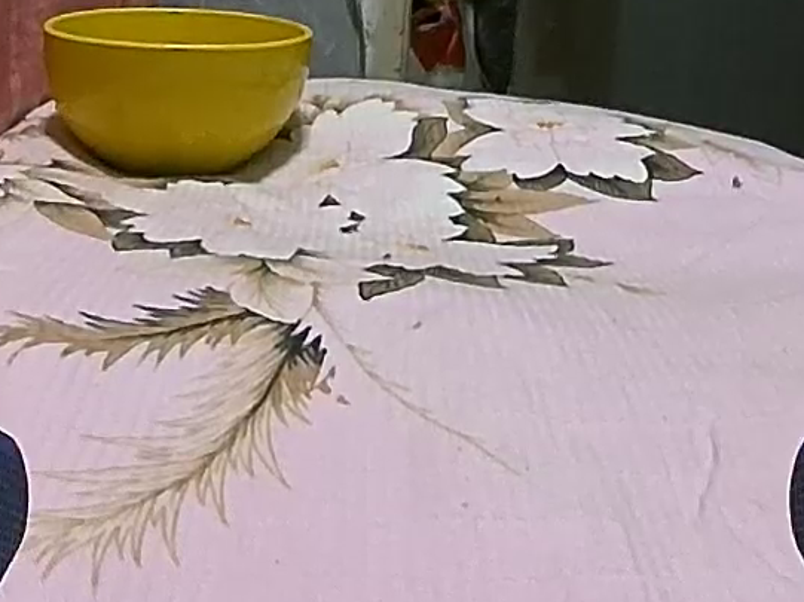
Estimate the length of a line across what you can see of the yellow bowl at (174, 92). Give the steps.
True size ≈ 12.1 cm
Opposite edges: (51, 91), (300, 91)
Apparent size = 300 − 51 = 249 px
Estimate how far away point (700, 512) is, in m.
0.19
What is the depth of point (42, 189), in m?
0.35
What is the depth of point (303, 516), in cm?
18.3
